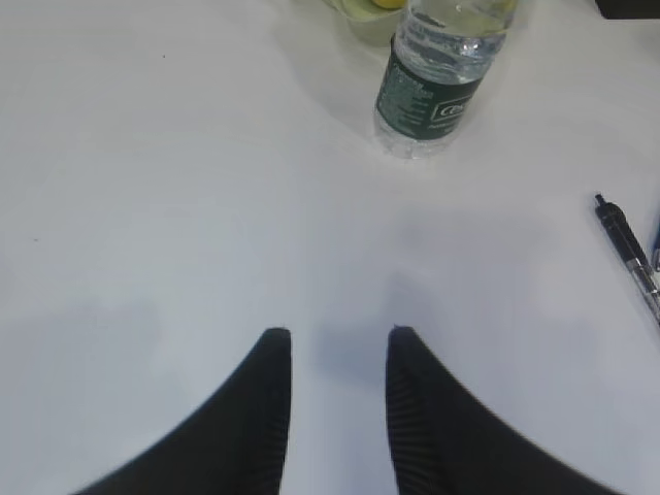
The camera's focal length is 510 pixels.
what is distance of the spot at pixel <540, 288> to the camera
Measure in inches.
Roughly 13 inches.
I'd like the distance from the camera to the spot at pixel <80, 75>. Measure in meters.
Looks like 0.37 meters.
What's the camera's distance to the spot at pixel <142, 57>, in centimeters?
The spot at pixel <142, 57> sits about 38 centimeters away.
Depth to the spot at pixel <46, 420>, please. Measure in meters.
Maybe 0.27 meters.
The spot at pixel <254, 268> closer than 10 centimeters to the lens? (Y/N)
N
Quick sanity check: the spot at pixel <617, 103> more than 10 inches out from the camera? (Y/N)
Y
